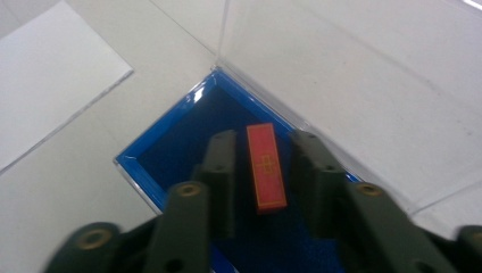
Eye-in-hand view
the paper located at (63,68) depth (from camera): 19 cm.
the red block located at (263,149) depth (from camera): 10 cm.
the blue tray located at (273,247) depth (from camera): 12 cm.
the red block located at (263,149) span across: 1 cm.
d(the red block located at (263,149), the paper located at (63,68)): 18 cm.
